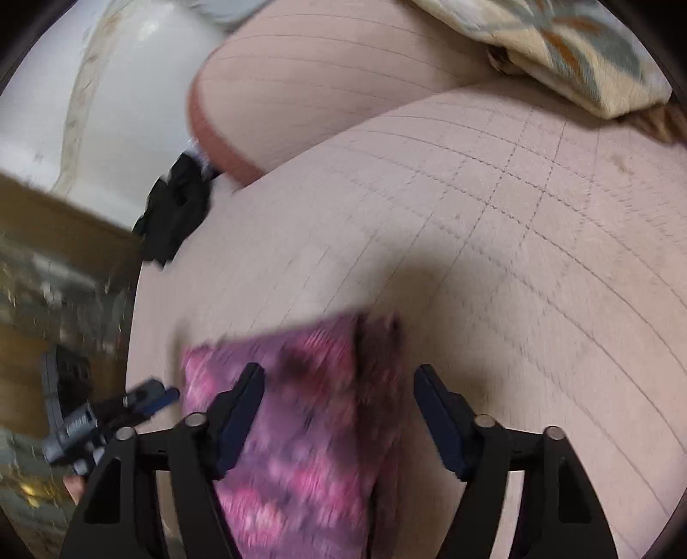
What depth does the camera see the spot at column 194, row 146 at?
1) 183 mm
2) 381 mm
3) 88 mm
2
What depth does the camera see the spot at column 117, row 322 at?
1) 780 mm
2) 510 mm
1
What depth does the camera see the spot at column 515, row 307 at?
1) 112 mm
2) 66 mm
1
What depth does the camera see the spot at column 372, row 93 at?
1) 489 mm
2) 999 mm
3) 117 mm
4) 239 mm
4
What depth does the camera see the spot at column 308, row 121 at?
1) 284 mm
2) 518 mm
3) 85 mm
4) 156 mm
1
